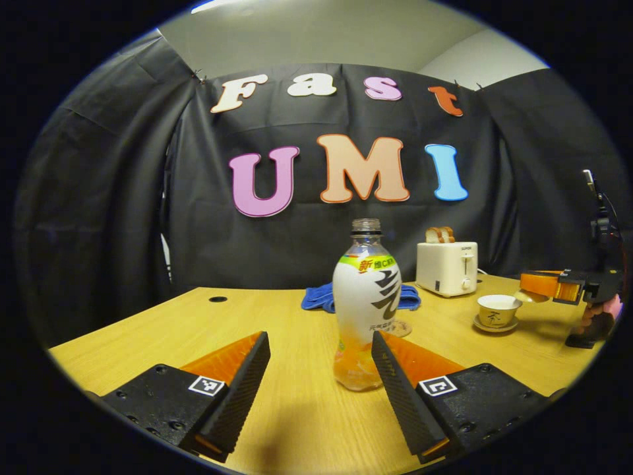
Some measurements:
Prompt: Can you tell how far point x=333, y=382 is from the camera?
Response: Approx. 20.2 cm

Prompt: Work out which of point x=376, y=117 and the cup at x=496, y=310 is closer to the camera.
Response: The cup at x=496, y=310

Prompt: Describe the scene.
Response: A bottle with a white label stands on a wooden table between the two black and orange jaws of a gripper. Behind it are a blue cloth, a white toaster holding bread, and a small cup on a saucer, with another gripper at the right. Colorful letters hang on a black curtain in the background.

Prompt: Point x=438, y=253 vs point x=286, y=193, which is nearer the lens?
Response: Point x=438, y=253

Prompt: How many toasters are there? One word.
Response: One

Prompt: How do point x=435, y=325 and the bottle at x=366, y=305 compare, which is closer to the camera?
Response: The bottle at x=366, y=305

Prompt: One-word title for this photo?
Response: Tabletop

